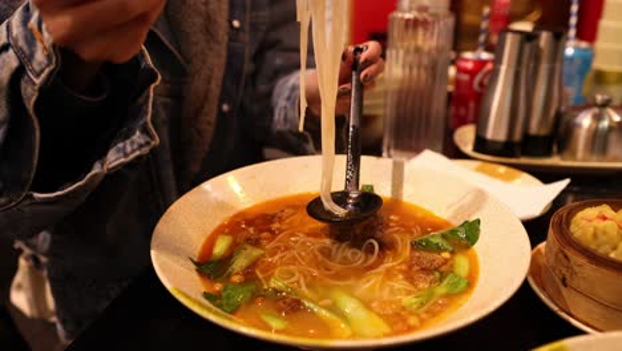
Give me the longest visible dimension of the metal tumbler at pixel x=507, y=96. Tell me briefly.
It comes to about 13 cm.

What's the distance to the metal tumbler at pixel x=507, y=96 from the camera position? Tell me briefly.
It's 82 cm away.

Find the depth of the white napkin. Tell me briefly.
Roughly 71 cm.

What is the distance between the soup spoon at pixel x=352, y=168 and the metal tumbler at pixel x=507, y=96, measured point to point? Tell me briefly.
I'd say 26 cm.

